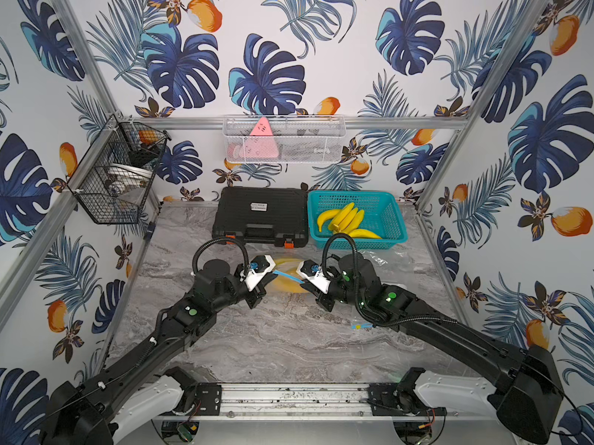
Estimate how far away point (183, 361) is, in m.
0.831
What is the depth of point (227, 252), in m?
1.084
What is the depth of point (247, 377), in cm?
80.4
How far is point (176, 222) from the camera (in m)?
1.177
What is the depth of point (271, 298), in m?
0.950
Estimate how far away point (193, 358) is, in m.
0.837
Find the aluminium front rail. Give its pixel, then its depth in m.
(244, 402), 0.772 m
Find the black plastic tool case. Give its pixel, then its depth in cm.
(255, 216), 110.0 cm
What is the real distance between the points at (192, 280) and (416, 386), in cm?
74.6
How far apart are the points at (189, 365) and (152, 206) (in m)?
0.722
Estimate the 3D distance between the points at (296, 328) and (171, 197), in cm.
82.3
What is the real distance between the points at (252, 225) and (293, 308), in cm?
34.1
